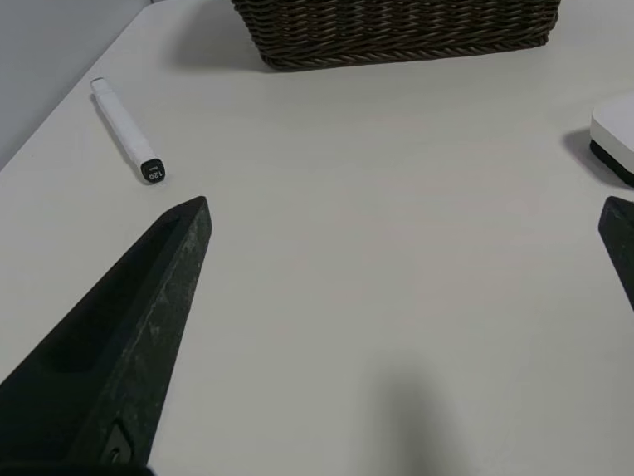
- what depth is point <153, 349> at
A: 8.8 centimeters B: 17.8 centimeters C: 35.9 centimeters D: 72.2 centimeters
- A: 8.8 centimeters
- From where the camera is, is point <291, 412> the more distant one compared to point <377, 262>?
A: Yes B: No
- B: No
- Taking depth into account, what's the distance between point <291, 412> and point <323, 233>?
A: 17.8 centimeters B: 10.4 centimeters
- B: 10.4 centimeters
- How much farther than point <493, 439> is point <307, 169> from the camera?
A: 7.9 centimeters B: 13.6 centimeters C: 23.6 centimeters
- B: 13.6 centimeters
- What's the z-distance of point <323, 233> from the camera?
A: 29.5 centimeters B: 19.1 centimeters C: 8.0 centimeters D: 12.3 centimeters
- A: 29.5 centimeters
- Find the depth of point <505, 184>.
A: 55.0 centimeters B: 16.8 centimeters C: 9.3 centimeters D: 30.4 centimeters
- D: 30.4 centimeters
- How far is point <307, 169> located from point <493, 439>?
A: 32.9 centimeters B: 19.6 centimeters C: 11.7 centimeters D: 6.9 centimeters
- B: 19.6 centimeters
